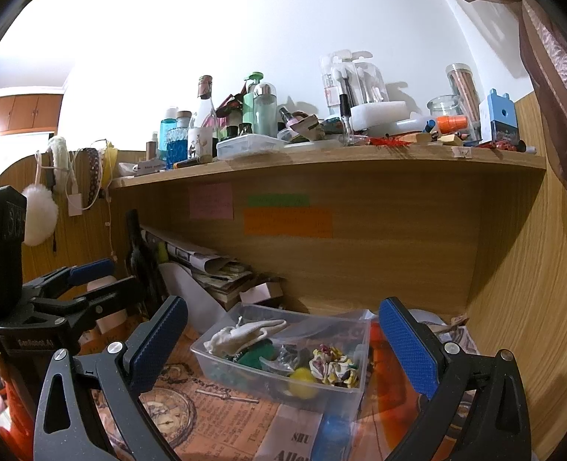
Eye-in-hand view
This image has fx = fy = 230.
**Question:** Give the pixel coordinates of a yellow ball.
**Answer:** (302,378)

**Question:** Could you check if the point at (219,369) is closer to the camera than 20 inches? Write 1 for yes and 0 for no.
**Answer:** 1

